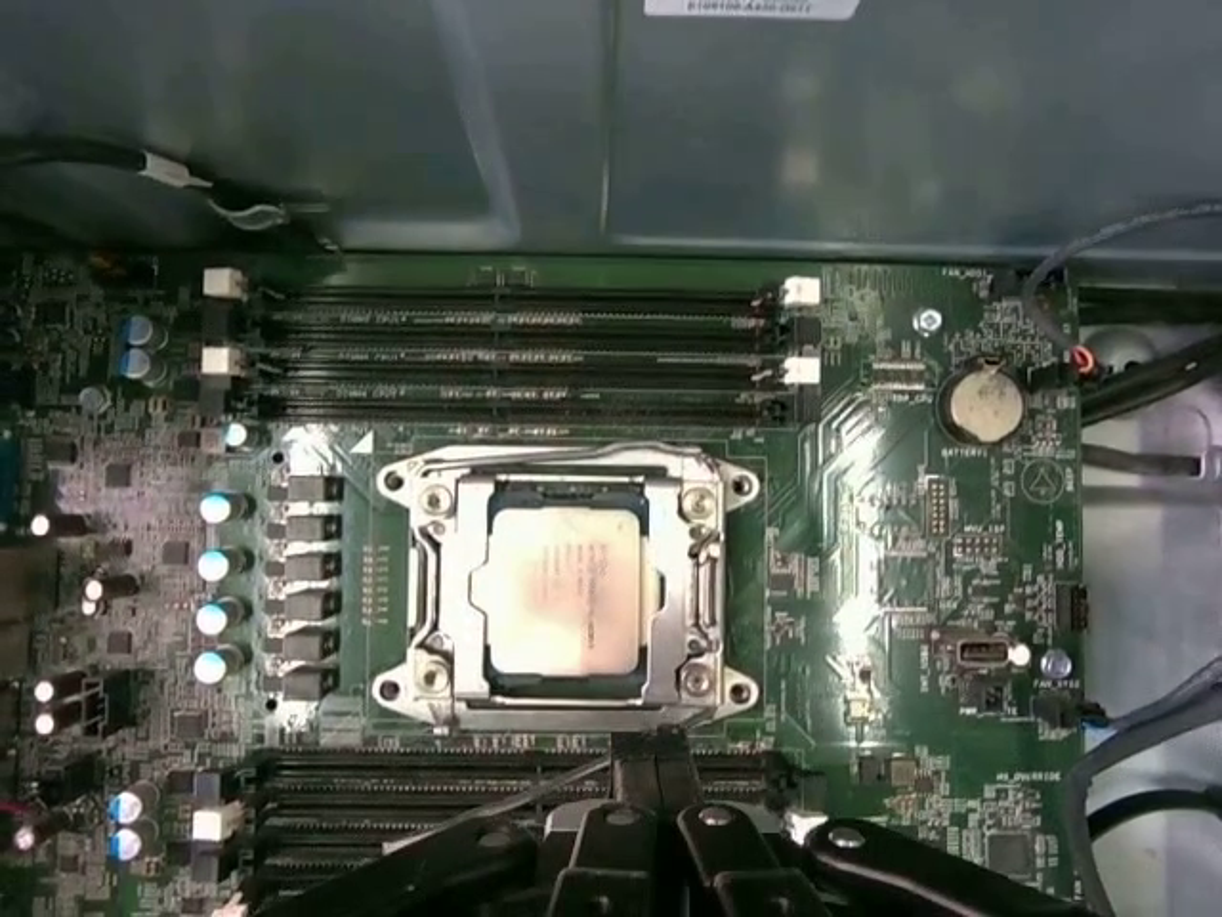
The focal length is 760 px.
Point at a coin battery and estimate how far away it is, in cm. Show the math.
Position in the image: (984, 402)
Opposite edges: (950, 434), (1012, 372)
Size in pixels = √((1012 - 950)² + (434 - 372)²) = 88 px
Physical size ≈ 2.4 cm
Distance from the camera = focal length × physical size / size in pixels = 760 × 2.4 / 88 = 20.7 cm
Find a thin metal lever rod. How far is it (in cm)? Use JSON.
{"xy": [543, 788], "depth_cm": 19.5}
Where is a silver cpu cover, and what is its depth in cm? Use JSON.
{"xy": [438, 572], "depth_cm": 19.9}
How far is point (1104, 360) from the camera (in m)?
0.225
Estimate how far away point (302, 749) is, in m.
0.201
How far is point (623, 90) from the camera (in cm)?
12.9
